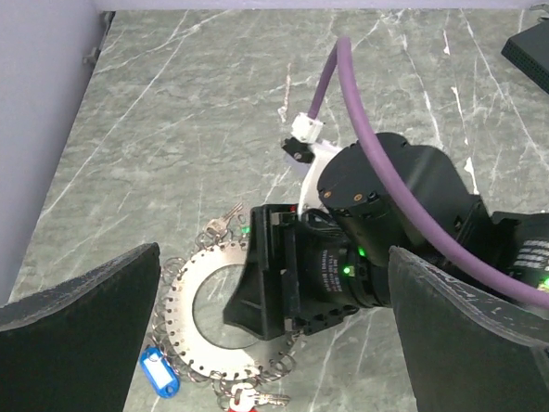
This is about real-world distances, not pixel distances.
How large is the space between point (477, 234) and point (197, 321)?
283 mm

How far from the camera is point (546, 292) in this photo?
16.7 centimetres

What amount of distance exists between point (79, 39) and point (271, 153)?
36.0 centimetres

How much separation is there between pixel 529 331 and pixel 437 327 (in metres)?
0.029

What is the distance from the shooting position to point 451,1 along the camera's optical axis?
1.923ft

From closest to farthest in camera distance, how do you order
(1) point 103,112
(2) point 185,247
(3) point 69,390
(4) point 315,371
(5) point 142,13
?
(3) point 69,390, (4) point 315,371, (2) point 185,247, (1) point 103,112, (5) point 142,13

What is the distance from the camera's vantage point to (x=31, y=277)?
0.437 m

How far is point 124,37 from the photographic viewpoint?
60.8cm

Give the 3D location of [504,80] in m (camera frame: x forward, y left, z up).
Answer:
(0.518, -0.307, 0.168)

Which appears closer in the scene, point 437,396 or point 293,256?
point 437,396

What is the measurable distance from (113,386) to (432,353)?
8.7cm

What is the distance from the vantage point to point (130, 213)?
465 millimetres

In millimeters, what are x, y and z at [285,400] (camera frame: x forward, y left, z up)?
(363, -10, -177)

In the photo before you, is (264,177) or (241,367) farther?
(264,177)

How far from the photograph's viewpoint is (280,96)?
0.531m

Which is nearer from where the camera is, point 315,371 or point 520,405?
point 520,405

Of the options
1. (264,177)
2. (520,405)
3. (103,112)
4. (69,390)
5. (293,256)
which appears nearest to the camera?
(520,405)

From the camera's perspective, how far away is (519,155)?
18.26 inches

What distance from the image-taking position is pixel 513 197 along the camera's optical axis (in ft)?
1.443

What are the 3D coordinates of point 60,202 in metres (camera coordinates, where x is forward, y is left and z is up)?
(0.479, 0.252, 0.004)

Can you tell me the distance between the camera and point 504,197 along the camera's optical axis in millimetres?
441

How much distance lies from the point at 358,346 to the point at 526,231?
0.218 metres

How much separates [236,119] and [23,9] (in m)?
0.282
